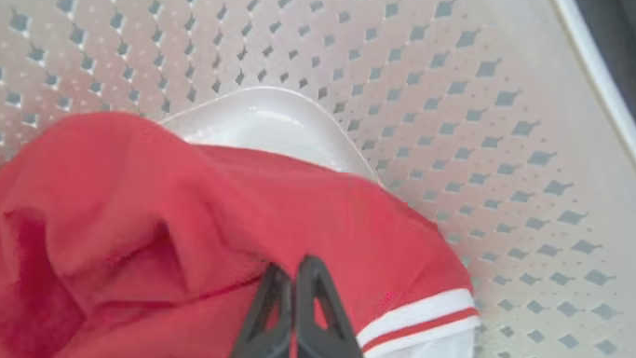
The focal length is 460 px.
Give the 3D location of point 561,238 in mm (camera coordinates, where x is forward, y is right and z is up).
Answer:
(156, 83, -20)

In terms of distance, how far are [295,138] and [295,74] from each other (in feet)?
0.095

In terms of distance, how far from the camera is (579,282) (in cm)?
15.4

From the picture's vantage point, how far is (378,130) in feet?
0.635

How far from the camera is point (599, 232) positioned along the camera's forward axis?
147 millimetres

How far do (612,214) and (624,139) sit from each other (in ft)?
0.079

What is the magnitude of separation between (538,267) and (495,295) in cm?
2.2

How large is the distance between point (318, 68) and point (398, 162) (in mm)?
50

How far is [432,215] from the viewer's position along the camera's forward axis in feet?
0.628

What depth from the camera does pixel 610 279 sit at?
146 millimetres

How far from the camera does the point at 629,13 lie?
283 millimetres

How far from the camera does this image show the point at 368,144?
0.201 m

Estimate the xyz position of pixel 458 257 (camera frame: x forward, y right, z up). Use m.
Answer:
(0.185, 0.057, -0.032)

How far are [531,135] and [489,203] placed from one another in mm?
31

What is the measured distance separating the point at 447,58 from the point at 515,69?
22 millimetres

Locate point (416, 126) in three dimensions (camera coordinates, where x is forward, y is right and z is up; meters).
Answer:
(0.180, 0.037, 0.019)

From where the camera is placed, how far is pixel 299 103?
0.691 ft

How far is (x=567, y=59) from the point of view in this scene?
5.30 inches
